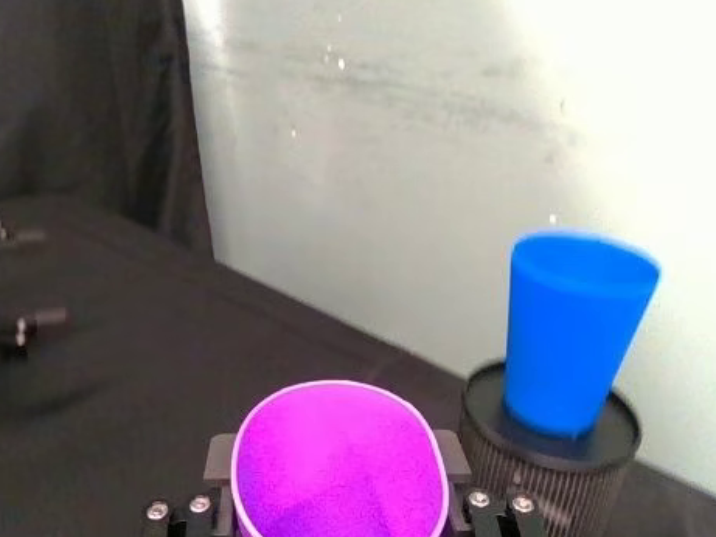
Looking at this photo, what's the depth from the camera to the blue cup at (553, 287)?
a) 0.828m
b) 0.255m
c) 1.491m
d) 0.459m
b) 0.255m
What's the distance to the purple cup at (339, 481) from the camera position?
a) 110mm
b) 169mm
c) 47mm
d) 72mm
b) 169mm
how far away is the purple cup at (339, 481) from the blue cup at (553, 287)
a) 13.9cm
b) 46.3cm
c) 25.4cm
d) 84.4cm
a) 13.9cm
